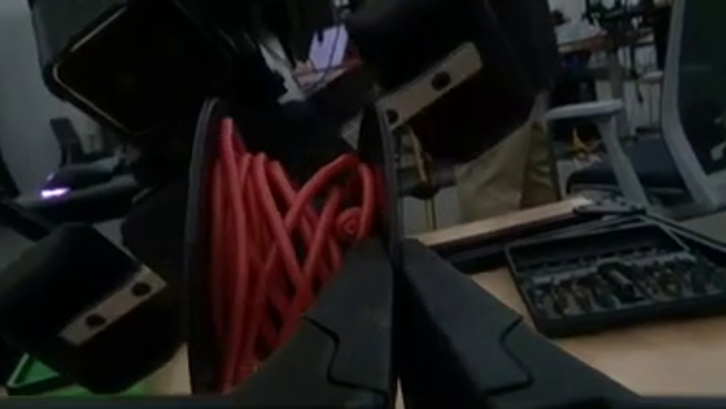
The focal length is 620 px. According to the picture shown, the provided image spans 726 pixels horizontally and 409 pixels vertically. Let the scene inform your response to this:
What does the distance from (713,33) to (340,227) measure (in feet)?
6.898

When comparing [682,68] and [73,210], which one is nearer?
[73,210]

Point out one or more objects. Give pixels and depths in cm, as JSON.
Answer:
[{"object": "red windings", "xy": [287, 235], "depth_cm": 12.3}]

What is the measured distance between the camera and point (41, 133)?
5125 millimetres

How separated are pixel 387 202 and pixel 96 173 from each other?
1.084 meters

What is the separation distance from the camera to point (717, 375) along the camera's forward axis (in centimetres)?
44.7

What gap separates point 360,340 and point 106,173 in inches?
43.83

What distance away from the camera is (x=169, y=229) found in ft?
0.640

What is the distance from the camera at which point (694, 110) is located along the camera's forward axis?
6.347ft

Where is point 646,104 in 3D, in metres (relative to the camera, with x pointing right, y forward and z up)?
(1.629, 3.646, 0.580)

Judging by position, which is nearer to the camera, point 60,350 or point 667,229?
point 60,350

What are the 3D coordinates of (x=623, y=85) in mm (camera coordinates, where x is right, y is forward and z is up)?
(1525, 3703, 704)

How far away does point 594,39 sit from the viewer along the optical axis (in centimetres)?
372.9

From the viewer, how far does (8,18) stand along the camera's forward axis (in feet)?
16.115

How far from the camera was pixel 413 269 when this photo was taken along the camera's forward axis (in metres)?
0.093

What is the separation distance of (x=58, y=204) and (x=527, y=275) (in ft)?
2.544

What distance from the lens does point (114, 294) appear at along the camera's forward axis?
0.190 meters

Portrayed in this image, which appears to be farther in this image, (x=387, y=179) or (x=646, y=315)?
(x=646, y=315)
